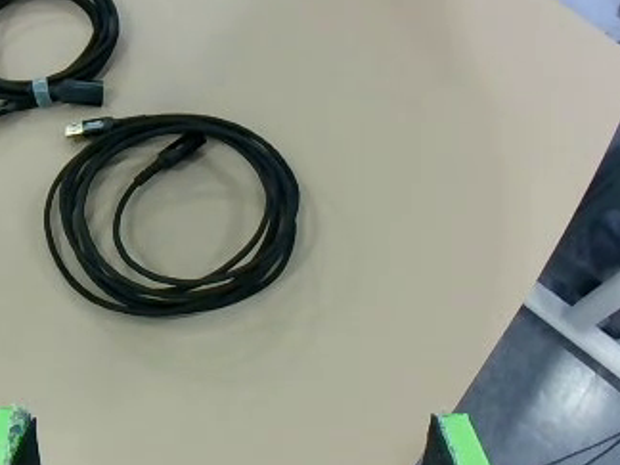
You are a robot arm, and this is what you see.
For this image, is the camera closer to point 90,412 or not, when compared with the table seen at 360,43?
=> yes
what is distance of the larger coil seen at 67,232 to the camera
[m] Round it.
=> 0.43 m
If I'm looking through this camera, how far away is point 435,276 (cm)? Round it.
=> 46 cm
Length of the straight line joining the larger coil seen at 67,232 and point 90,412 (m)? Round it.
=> 0.12 m
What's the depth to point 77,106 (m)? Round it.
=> 0.48 m
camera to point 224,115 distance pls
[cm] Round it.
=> 49 cm
